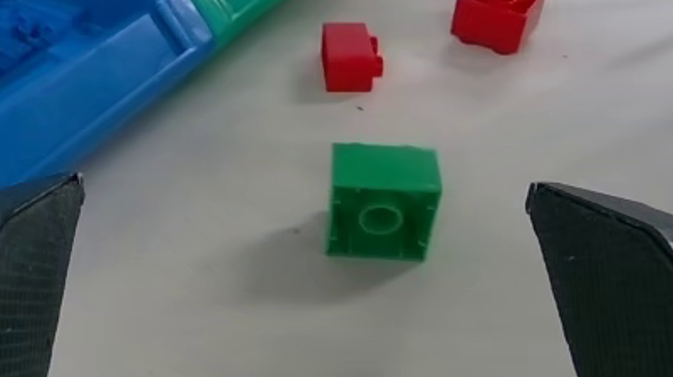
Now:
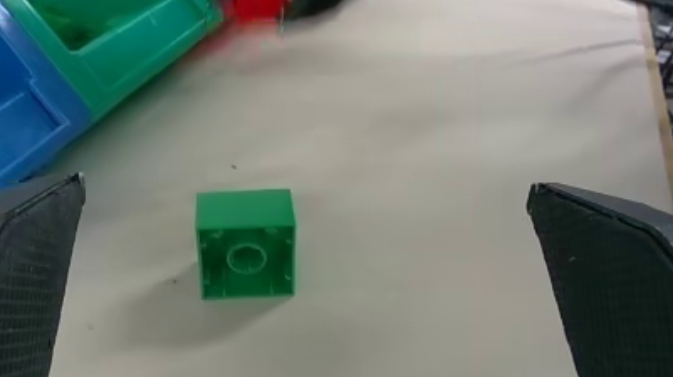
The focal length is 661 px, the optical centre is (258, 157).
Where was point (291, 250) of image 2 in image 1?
[431, 217]
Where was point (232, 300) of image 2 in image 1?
[357, 259]
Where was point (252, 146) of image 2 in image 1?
[382, 87]
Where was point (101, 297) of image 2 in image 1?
[221, 240]
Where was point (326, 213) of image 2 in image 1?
[463, 172]
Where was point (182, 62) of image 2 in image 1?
out of view
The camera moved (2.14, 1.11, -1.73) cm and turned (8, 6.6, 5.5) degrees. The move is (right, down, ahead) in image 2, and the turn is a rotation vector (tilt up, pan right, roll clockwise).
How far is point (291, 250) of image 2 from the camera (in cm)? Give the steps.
Match in image 1: (431, 217)
Lens distortion: small
Without the rotation = (431, 217) rotated by (-8, -6.6, -5.5) degrees = (364, 296)
Shift in x = 364 - 291 = 73 px
Pixels from centre = 364 - 258 = 106 px
Depth = (focal length × move right - pixels from centre × move ahead) / shift = (661 × 2.14 - 106 × (-1.73)) / 73 = (1414.54 - (-183.38)) / 73 = 1597.92 / 73 = 21.9 cm
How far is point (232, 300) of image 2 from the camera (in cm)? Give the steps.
Match in image 1: (357, 259)
Lens distortion: small
Without the rotation = (357, 259) rotated by (-8, -6.6, -5.5) degrees = (296, 348)
Shift in x = 296 - 232 = 64 px
Pixels from centre = 296 - 258 = 38 px
Depth = (focal length × move right - pixels from centre × move ahead) / shift = (661 × 2.14 - 38 × (-1.73)) / 64 = (1414.54 - (-65.74)) / 64 = 1480.28 / 64 = 23.1 cm
